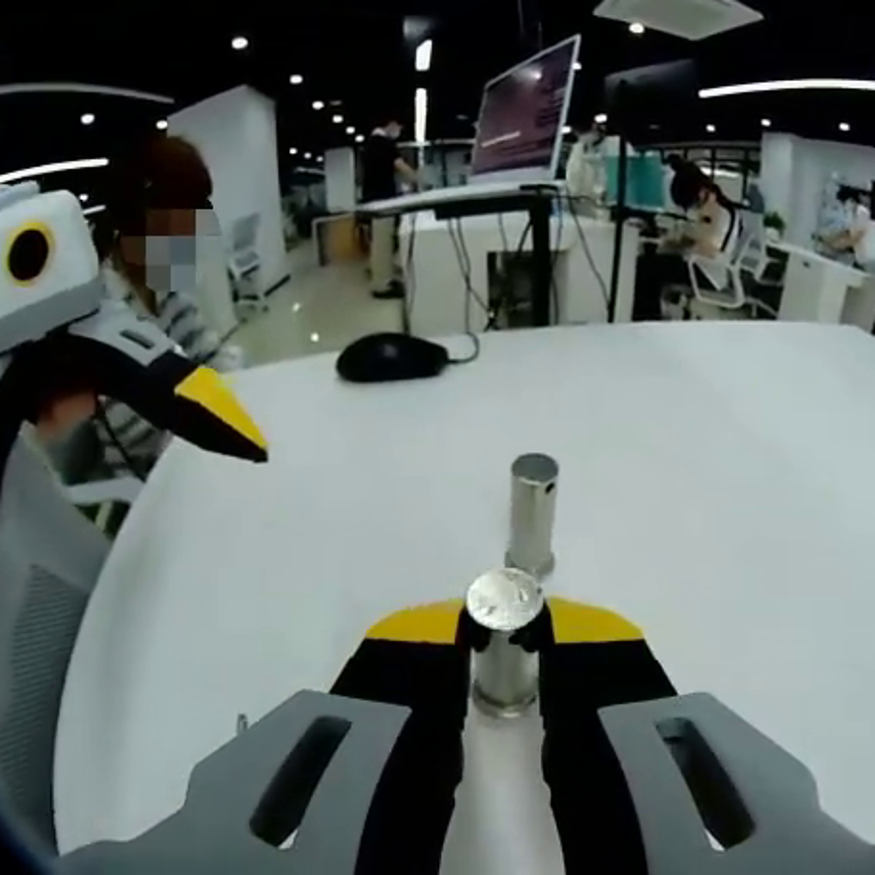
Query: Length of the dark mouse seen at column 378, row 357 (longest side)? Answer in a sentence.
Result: The actual length of the dark mouse seen at column 378, row 357 is close to 10.7cm.
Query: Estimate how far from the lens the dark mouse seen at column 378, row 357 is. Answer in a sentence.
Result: Seen from the camera, the dark mouse seen at column 378, row 357 lies at a depth of 36.4cm.
